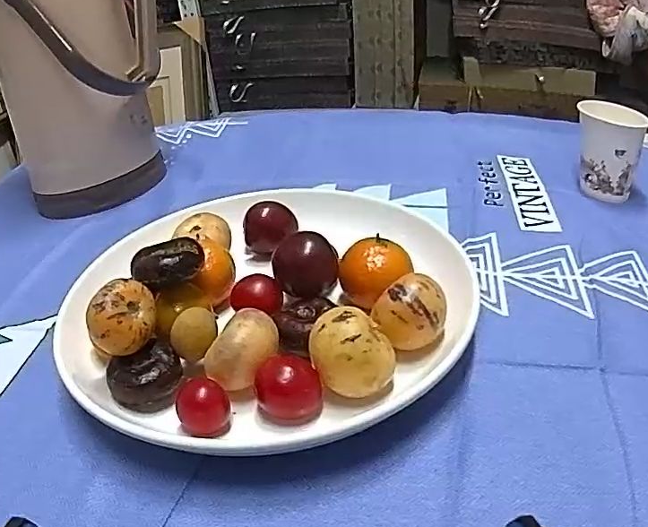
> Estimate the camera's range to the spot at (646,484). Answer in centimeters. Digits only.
22.3
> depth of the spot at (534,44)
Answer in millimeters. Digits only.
1262
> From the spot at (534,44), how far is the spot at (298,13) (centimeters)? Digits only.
61.0
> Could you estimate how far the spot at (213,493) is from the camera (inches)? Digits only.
9.5
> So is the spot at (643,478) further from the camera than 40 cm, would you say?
Nope.
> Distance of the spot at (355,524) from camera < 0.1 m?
Nope.
